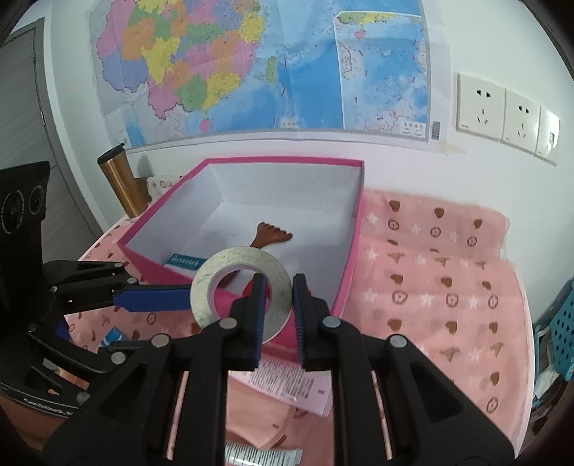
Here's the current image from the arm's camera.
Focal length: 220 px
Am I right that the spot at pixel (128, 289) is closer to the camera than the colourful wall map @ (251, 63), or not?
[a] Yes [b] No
a
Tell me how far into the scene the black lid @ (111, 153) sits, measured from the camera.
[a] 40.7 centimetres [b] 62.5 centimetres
a
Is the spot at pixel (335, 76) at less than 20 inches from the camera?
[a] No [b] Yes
b
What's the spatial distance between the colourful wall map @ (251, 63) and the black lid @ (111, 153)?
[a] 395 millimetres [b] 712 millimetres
a
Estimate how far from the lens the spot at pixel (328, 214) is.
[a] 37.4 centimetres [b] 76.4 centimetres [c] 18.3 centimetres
a
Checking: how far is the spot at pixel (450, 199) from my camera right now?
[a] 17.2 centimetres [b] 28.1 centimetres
b
